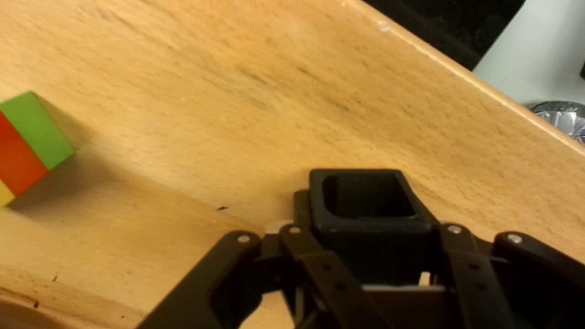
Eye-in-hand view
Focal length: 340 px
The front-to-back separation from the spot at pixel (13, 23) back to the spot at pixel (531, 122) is 2 centimetres.
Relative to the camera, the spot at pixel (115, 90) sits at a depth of 14 centimetres.
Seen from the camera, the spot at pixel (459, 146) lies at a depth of 15 centimetres.
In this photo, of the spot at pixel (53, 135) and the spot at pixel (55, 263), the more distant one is the spot at pixel (55, 263).
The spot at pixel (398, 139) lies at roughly 15 centimetres from the camera.
